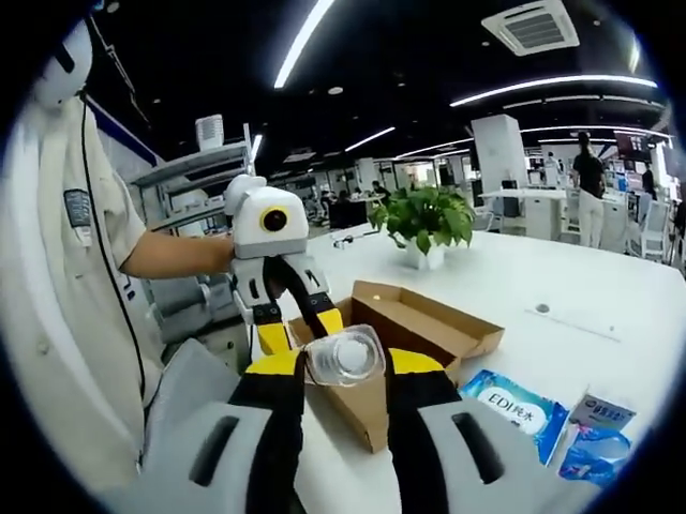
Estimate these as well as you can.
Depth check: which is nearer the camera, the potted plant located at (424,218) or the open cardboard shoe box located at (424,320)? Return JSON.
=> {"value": "open cardboard shoe box"}
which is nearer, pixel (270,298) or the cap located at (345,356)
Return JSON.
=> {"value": "cap located at (345,356)"}
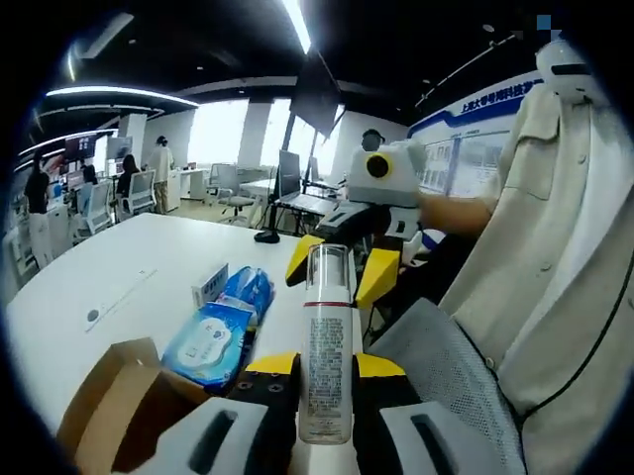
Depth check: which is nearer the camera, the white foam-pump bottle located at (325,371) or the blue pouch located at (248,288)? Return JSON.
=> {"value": "white foam-pump bottle"}
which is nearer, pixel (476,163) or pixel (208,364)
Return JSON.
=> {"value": "pixel (208,364)"}
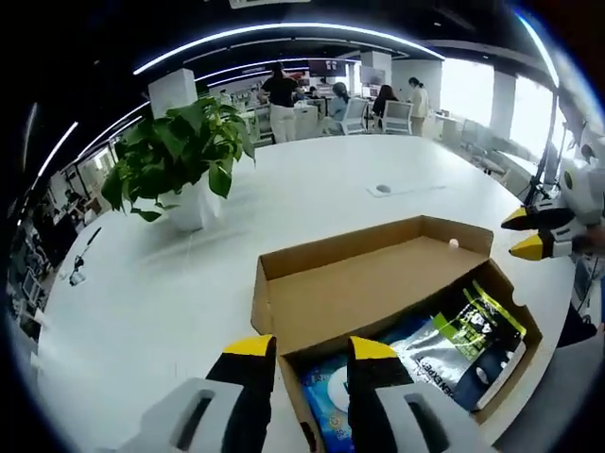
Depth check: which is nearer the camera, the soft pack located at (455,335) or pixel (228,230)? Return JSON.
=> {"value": "soft pack located at (455,335)"}
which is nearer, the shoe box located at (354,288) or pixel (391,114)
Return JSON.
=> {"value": "shoe box located at (354,288)"}
